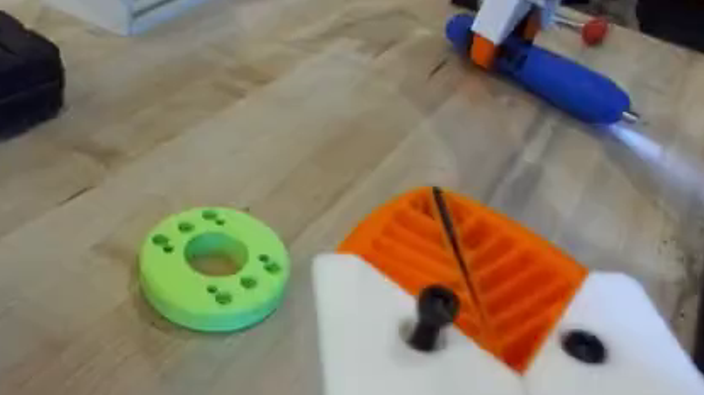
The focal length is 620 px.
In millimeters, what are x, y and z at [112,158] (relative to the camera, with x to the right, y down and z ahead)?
(-175, -29, 437)

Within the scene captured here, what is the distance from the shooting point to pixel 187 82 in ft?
1.777

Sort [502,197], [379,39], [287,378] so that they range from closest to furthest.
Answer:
[287,378] → [502,197] → [379,39]

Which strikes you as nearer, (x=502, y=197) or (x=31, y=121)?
(x=31, y=121)

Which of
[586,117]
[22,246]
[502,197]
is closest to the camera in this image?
[22,246]

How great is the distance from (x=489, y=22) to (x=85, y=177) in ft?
1.355

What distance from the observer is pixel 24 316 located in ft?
1.045

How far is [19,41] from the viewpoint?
417mm

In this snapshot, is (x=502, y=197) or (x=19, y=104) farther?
(x=502, y=197)

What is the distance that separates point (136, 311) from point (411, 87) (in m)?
0.378

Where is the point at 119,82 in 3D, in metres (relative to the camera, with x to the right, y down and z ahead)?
(-0.202, -0.101, 0.519)

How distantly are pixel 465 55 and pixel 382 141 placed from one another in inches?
9.10

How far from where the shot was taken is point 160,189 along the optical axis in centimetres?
42.3

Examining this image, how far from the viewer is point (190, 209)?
16.24 inches

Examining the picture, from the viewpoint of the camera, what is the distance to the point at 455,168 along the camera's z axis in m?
0.523

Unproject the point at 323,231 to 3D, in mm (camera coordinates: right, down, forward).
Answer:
(-20, 23, 426)

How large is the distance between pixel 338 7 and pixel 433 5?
0.140 meters

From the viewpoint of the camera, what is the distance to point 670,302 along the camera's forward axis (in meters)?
0.449

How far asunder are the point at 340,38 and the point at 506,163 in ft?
0.800

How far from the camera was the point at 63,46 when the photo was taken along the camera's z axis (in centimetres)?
54.5

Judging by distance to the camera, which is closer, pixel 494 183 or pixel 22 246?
pixel 22 246

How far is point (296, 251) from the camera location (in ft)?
1.329
